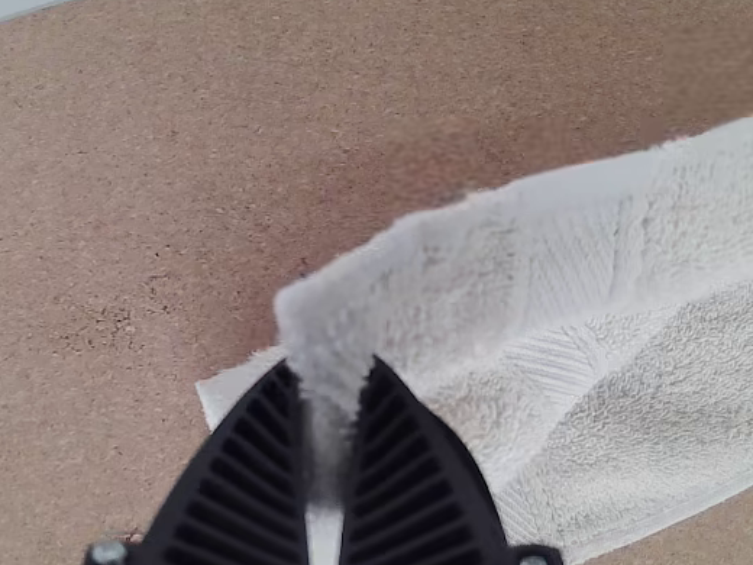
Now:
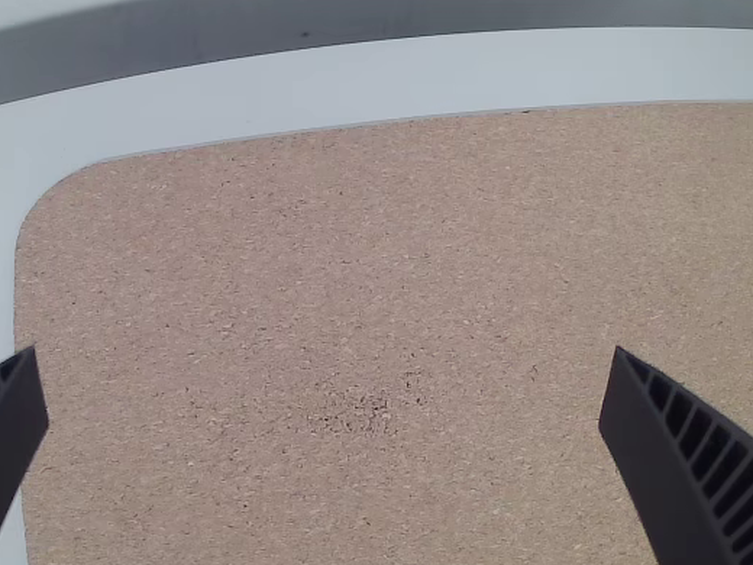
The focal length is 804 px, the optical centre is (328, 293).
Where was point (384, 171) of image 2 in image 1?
[129, 39]
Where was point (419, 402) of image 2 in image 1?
[166, 310]
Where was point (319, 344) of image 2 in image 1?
[56, 250]
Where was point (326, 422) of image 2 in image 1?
[67, 340]
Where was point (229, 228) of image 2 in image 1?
out of view
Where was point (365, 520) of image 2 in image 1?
[116, 450]
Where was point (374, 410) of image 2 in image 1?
[116, 323]
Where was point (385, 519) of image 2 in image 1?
[137, 448]
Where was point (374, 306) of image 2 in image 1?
[114, 200]
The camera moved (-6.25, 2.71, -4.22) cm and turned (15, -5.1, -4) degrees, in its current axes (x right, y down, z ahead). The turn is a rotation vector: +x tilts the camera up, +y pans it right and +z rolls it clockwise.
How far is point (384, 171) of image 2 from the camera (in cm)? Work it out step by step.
In image 1: (129, 39)
Lens distortion: too large to triangulate
Depth by eye: about 31.5 cm
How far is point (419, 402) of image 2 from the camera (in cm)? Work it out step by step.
In image 1: (166, 310)
Lens distortion: small
Without the rotation = (166, 310) rotated by (-15, 5.1, 4) degrees = (227, 516)
Disparity in x = 227 - 419 = -192 px
Pixels from centre = 227 - 328 = -101 px
Depth = (focal length * move right - pixels from centre * move ahead) / disparity = (804 * (-6.25) - (-101) * (-4.22)) / (-192) = (-5025 - 426.22) / (-192) = -5451.22 / (-192) = 28.4 cm
